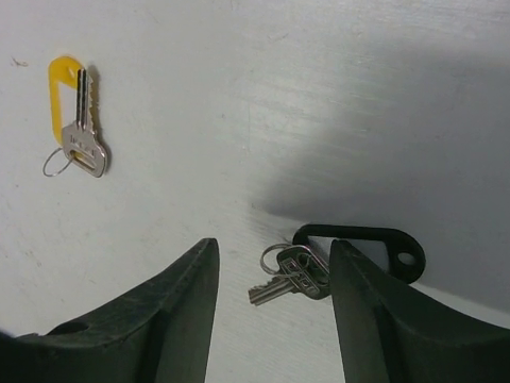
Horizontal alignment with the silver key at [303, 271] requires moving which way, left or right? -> Right.
